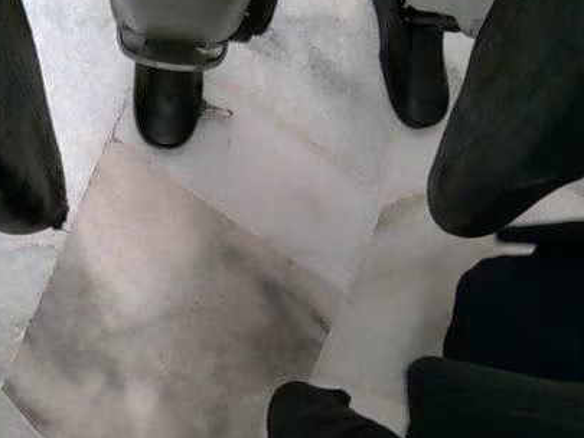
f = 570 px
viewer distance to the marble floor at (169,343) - 58.3 cm
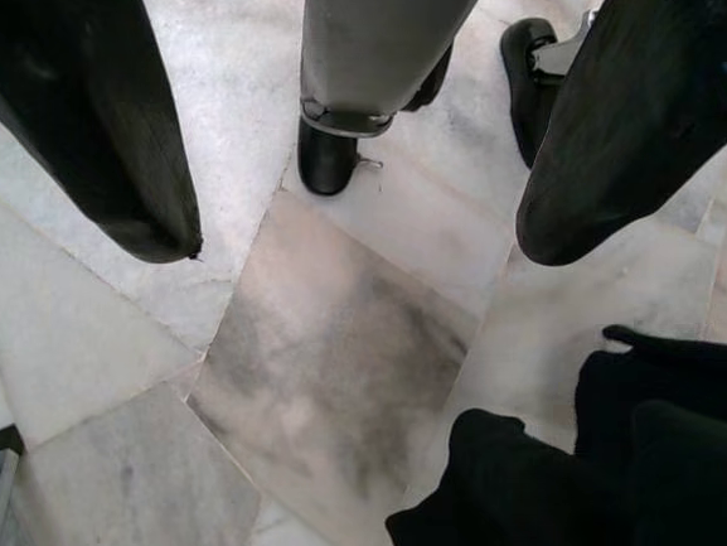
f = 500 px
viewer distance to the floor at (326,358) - 59.9 cm
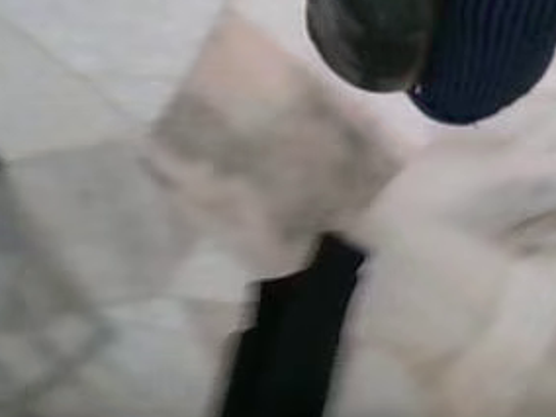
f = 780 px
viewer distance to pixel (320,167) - 101.4 cm
